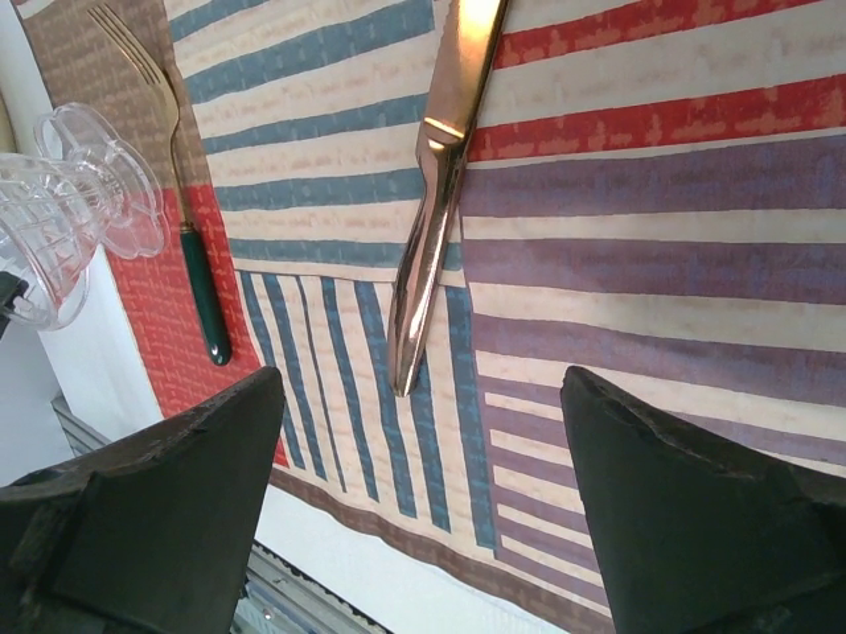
If this photo were flipped left-to-right, would the knife located at (473,20) appear to the left or right of the fork located at (206,300)? Left
Which edge of the image, left or right, is the fork located at (206,300) closer to than the gripper is? Left
Of the statements the knife located at (473,20) is nearer or the fork located at (206,300) is nearer, regarding closeness to the lens, which one holds? The knife is nearer
